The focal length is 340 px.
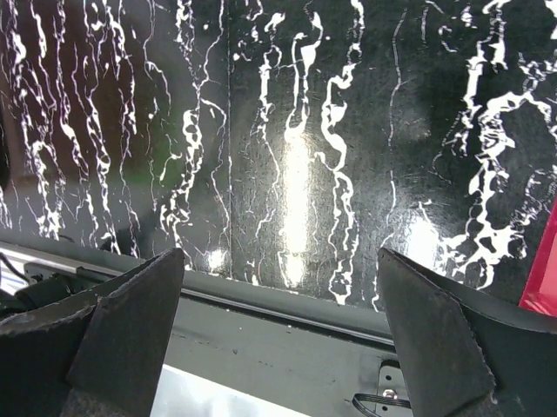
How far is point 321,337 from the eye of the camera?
0.39m

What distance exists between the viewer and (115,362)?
89 mm

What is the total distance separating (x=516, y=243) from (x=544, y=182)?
2.19 inches

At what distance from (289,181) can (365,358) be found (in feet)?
0.69

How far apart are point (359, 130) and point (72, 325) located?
0.29 meters

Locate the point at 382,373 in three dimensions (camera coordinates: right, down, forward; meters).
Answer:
(0.107, 0.172, 0.359)

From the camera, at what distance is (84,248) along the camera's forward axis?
20.94 inches

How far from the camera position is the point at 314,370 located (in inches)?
15.76

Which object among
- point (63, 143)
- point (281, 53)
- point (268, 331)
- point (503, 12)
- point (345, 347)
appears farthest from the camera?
point (63, 143)

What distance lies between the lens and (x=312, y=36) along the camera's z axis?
0.32 metres

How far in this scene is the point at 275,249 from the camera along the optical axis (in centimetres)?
38.8

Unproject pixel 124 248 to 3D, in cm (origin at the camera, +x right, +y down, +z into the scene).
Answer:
(-22.8, 5.2, 49.0)

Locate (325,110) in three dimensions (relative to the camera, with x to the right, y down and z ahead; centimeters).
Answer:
(4.2, -9.8, 33.0)

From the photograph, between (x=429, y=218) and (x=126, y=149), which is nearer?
(x=429, y=218)

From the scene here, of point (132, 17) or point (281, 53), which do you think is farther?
point (132, 17)

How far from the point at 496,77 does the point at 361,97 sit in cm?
10.7

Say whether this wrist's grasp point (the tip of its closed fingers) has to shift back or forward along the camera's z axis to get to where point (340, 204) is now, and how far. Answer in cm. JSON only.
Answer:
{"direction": "forward", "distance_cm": 19.6}

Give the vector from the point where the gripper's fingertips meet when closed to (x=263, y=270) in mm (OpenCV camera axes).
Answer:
(-20, 49, 252)

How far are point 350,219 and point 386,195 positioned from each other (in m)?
0.04

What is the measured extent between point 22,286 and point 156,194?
1.276 ft

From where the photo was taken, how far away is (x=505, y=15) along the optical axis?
0.846 feet

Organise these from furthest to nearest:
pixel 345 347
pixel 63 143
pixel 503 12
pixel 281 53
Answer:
pixel 63 143 → pixel 345 347 → pixel 281 53 → pixel 503 12

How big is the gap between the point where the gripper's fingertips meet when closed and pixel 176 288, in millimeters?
44

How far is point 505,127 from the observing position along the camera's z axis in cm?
27.4

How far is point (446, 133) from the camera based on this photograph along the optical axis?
0.958 ft

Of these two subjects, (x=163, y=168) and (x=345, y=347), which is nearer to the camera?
(x=345, y=347)

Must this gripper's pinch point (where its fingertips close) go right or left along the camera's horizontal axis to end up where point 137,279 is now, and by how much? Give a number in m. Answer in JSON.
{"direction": "left", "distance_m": 0.043}
